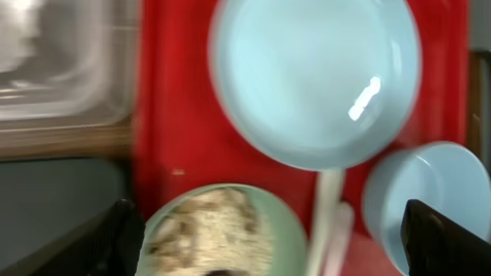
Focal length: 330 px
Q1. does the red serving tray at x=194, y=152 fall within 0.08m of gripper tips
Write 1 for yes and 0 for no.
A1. 0

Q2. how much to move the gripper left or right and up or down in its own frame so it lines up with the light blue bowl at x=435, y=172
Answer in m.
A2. Go 0.161m right and 0.130m down.

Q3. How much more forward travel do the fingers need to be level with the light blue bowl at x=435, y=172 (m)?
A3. Roughly 0.185m ahead of the tips.

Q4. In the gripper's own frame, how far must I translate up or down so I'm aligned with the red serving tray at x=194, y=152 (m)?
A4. Shift 0.073m down.

